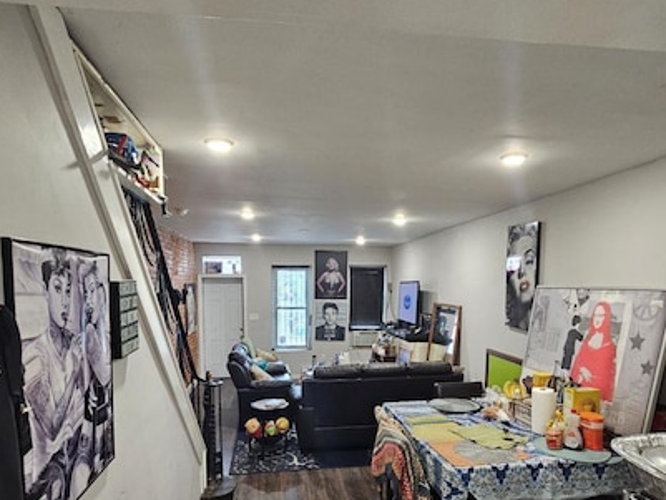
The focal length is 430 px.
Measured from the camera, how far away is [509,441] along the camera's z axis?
2.22m

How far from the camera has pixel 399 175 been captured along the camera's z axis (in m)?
2.98

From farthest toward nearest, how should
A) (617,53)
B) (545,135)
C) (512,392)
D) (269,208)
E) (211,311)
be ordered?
(211,311)
(269,208)
(512,392)
(545,135)
(617,53)

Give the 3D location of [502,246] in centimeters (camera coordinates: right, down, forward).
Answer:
(167, 0, 426)

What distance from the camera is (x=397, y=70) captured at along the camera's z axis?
1.55 meters

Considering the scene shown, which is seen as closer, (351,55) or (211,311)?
(351,55)

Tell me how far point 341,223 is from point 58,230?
4.24m

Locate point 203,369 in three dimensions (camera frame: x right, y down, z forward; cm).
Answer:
(-242, 228, 780)

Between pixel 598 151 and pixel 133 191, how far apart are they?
7.91 ft

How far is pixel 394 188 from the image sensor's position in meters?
3.39

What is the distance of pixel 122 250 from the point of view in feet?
5.59

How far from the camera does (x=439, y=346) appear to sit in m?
5.48

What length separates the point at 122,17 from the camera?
1300mm

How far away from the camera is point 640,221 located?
2682 millimetres

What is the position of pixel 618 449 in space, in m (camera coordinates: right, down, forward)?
(0.81, 0.57, 1.14)

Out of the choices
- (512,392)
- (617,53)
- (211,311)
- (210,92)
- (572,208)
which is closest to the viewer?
(617,53)

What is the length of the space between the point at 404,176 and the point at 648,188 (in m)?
1.47

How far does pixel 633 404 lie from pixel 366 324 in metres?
5.93

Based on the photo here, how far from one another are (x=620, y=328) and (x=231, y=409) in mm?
4747

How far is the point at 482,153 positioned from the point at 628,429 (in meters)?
1.82

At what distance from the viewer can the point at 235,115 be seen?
1.95 m

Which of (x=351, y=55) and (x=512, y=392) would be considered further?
(x=512, y=392)

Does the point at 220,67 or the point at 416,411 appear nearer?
the point at 220,67
